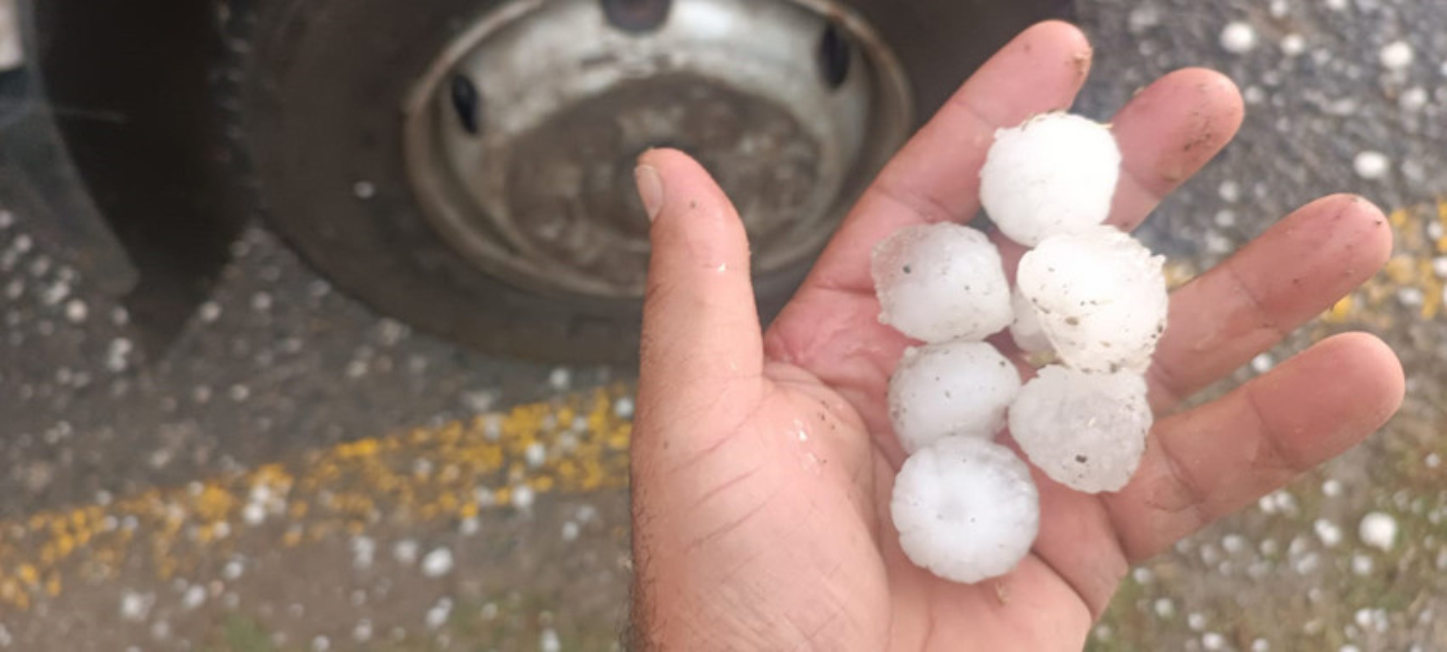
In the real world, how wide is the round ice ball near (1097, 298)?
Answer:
About 31 millimeters.
